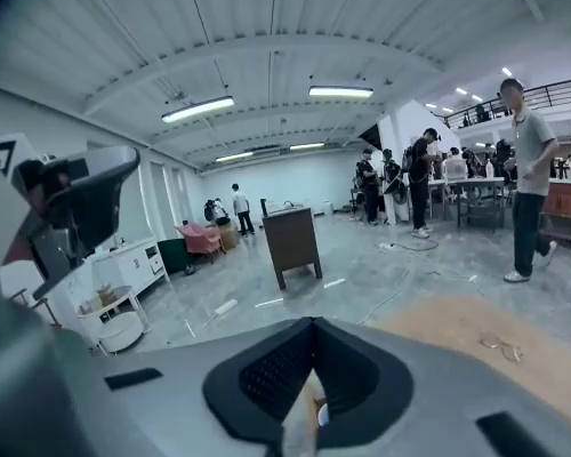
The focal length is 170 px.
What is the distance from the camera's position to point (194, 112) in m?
2.389

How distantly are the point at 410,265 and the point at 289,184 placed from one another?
488.9 cm

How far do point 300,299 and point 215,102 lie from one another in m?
2.982

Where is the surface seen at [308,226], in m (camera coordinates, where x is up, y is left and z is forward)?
(0.018, -0.229, 1.662)

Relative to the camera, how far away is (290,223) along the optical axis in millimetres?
1640

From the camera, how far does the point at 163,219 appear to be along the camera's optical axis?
3923mm

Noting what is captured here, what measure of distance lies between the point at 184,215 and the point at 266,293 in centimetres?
455.2

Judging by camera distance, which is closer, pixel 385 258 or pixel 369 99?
pixel 385 258

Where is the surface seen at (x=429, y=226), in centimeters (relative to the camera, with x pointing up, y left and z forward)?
(4.2, -256.9, 240.8)

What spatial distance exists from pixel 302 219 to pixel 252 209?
462.5 cm

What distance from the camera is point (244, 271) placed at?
2.523 meters

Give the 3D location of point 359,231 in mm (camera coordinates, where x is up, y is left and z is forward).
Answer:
(-55, -1489, 3245)

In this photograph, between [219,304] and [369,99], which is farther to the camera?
[369,99]

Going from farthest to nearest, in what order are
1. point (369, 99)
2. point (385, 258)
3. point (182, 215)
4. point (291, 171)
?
point (291, 171) → point (182, 215) → point (369, 99) → point (385, 258)

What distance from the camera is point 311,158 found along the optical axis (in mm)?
5570

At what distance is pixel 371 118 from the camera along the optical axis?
12.804ft

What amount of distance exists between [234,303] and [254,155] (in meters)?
5.114

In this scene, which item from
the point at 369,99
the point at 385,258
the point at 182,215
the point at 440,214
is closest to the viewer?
the point at 385,258

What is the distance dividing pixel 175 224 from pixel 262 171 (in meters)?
3.153

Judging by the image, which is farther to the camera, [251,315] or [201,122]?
[201,122]

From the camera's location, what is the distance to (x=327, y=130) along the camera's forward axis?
500.7cm

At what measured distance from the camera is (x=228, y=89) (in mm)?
2451

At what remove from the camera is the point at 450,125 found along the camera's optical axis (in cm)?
381.2
